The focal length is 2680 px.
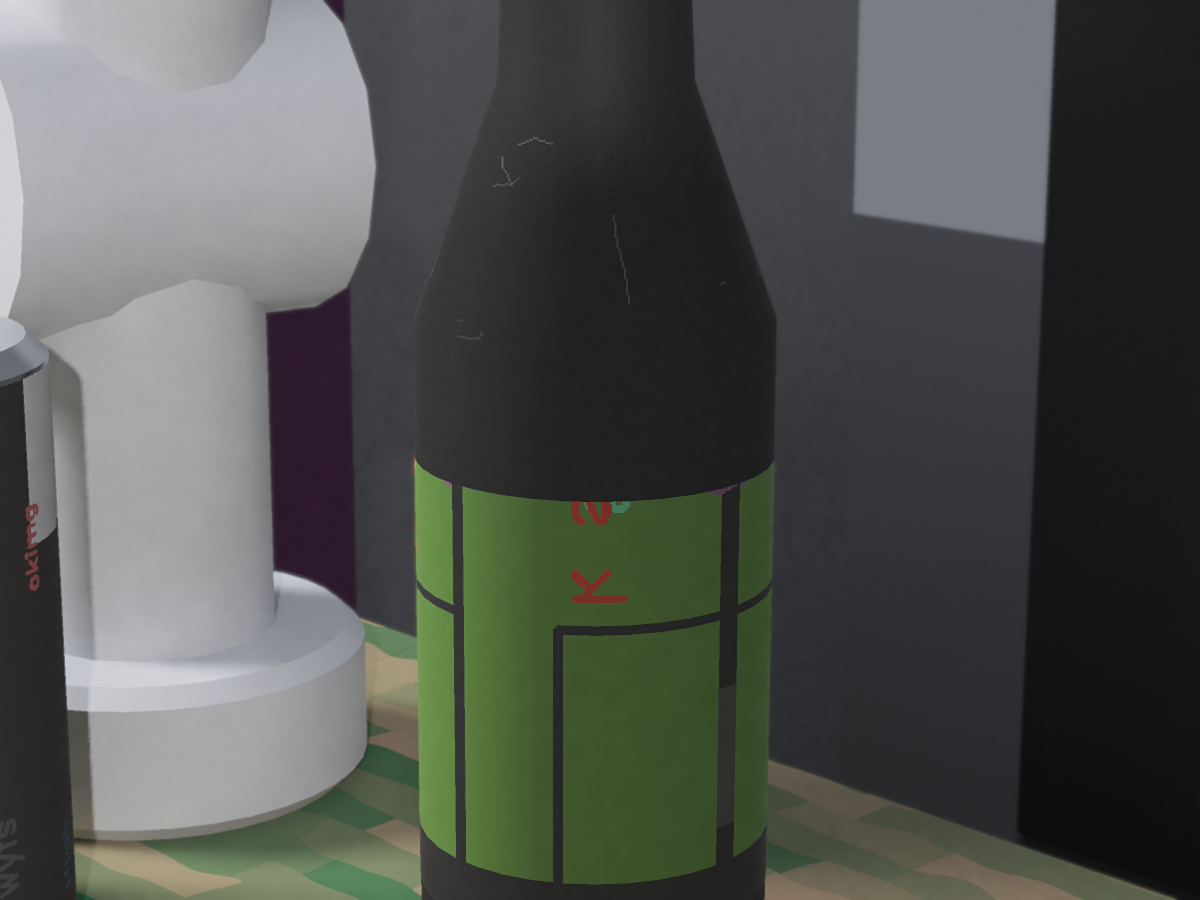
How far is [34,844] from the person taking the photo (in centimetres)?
50.8

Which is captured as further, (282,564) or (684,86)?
(282,564)

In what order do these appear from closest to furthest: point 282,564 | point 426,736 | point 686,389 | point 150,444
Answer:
1. point 686,389
2. point 426,736
3. point 150,444
4. point 282,564

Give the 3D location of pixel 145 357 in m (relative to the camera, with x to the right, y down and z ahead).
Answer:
(-0.096, -0.020, 0.568)

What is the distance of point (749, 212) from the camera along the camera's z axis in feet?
6.48

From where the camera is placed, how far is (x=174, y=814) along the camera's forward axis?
0.57 m

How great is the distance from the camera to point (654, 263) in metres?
0.42

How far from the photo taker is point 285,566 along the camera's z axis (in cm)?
165.2

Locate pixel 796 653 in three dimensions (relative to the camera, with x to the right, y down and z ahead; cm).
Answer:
(15.5, 16.0, 211.3)

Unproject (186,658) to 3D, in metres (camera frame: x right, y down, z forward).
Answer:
(-0.091, 0.046, 0.588)

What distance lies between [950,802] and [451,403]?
7.700ft

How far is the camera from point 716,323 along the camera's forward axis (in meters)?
0.42

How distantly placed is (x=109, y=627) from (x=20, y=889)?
0.09 m

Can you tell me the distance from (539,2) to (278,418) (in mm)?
1225

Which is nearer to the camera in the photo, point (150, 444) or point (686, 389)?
point (686, 389)

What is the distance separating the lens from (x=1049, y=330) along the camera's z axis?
8.186ft

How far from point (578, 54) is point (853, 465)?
11.714ft

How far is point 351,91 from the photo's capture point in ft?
1.88

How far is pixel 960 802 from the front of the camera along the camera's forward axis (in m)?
2.71

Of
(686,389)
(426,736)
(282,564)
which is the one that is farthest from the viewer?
(282,564)

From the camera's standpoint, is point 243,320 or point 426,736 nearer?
point 426,736

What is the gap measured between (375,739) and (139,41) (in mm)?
182

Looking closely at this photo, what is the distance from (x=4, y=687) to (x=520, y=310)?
14.1 centimetres
